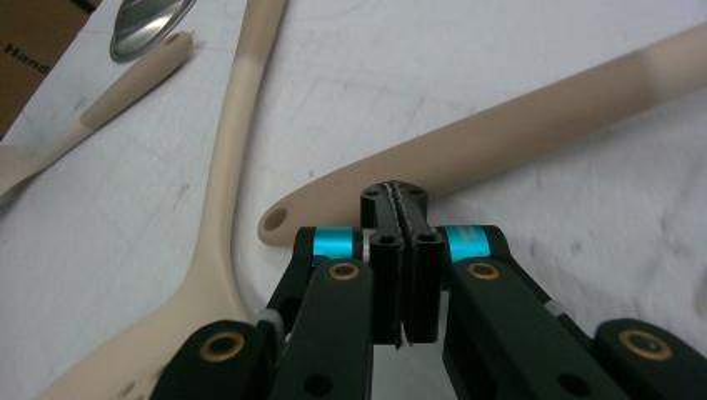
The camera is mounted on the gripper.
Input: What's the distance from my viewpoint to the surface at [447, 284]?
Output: 7.6 centimeters
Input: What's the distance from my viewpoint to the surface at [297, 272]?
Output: 7.8 centimeters
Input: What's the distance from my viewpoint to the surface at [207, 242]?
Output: 13.9 centimeters
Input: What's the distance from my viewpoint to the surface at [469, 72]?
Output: 12.4 centimeters
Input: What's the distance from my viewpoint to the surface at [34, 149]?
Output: 34.7 centimeters
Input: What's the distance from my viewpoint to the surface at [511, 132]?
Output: 9.8 centimeters
